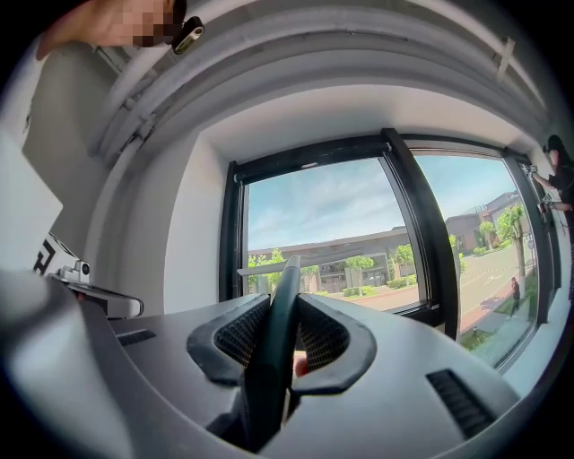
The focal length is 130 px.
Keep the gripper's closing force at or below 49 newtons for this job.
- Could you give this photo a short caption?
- A gripper's fisheye view of a bright window looking out on a sunny street.
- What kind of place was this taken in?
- It was taken indoors, in a room with white walls and large dark-framed windows.
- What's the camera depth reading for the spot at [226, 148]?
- It's about 0.653 metres away.
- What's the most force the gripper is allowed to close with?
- The gripper may close with at most 49 newtons.
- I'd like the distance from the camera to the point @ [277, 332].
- I'd say 0.081 metres.
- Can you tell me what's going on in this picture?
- A wide-angle camera looks past a grey and black gripper toward big windows, with pipes overhead, part of a person at the top left, and trees, a road and low buildings outside.
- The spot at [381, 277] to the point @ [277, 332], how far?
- They're about 0.599 metres apart.
